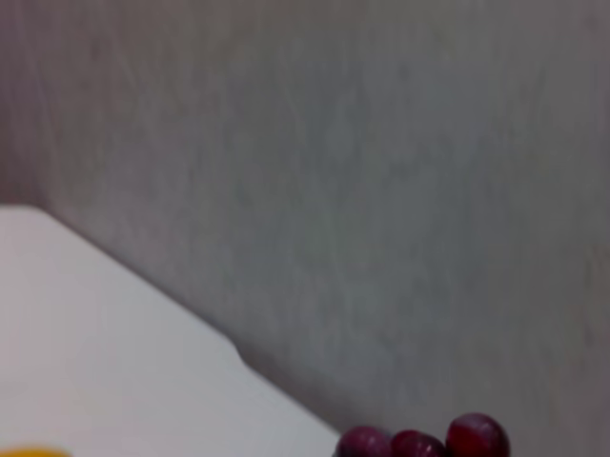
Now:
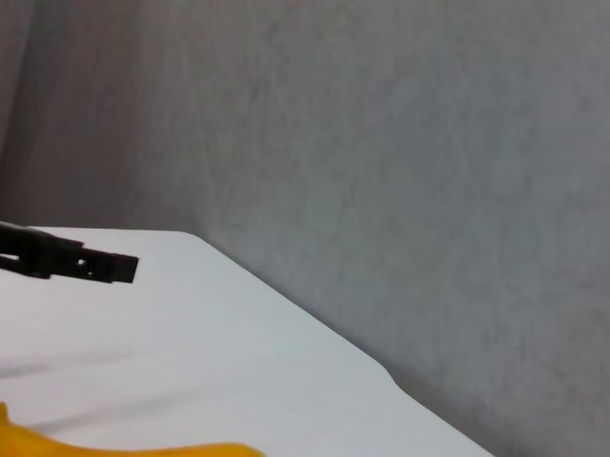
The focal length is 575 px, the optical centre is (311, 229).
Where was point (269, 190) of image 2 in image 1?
[116, 160]
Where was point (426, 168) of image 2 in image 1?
[268, 140]
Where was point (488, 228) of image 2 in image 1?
[325, 201]
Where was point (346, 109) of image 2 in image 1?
[191, 75]
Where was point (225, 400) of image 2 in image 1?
[36, 391]
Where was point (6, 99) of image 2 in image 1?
out of view
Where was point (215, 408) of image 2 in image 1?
[22, 401]
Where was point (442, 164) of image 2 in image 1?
[283, 136]
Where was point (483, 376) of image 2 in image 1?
[321, 346]
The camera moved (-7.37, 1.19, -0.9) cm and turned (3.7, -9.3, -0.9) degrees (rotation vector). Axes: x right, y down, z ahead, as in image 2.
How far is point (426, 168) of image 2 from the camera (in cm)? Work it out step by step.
Same point in image 1: (268, 140)
Lens distortion: small
Without the rotation = (268, 140) rotated by (-3.7, 9.3, 0.9) degrees = (363, 178)
Shift in x = 363 − 426 = -63 px
Pixels from centre = 363 − 311 = 52 px
Depth = (focal length × move right − pixels from centre × move ahead) / shift = (575 × (-7.37) − 52 × (-0.9)) / (-63) = (-4237.75 − (-46.8)) / (-63) = -4190.95 / (-63) = 66.5 cm
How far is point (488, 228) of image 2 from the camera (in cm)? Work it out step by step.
Same point in image 1: (325, 201)
Lens distortion: small
Without the rotation = (325, 201) rotated by (-3.7, 9.3, 0.9) degrees = (420, 239)
Shift in x = 420 − 488 = -68 px
Pixels from centre = 420 − 311 = 109 px
Depth = (focal length × move right − pixels from centre × move ahead) / shift = (575 × (-7.37) − 109 × (-0.9)) / (-68) = (-4237.75 − (-98.1)) / (-68) = -4139.65 / (-68) = 60.9 cm
